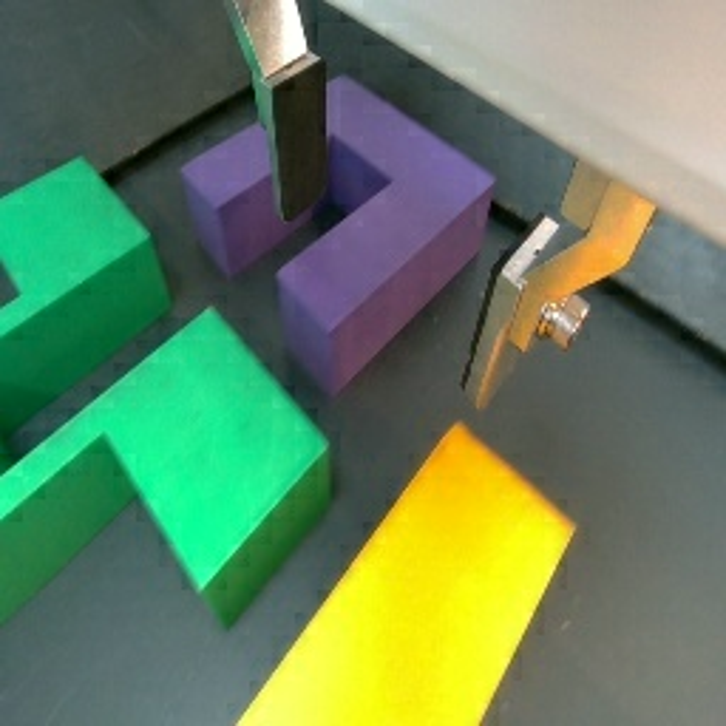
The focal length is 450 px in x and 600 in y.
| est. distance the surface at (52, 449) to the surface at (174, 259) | 100 mm. |
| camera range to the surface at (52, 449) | 127 mm. |
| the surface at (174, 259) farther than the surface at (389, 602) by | 108 mm. |
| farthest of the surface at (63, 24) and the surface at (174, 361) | The surface at (63, 24). |
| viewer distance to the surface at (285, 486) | 124 mm. |
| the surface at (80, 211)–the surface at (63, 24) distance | 95 mm. |
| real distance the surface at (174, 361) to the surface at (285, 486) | 51 mm. |
